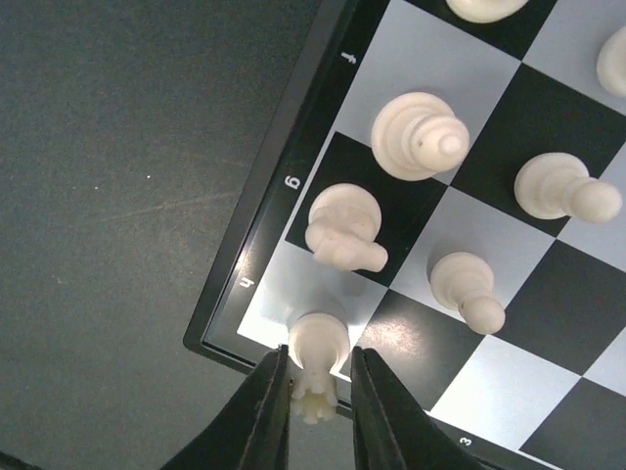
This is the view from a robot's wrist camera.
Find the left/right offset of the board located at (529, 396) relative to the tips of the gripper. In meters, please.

Close to 0.063 meters to the right.

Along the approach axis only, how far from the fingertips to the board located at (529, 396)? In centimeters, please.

Approximately 1.0 centimeters.

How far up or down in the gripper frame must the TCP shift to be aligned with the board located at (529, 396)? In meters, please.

You'd move 0.020 meters down.

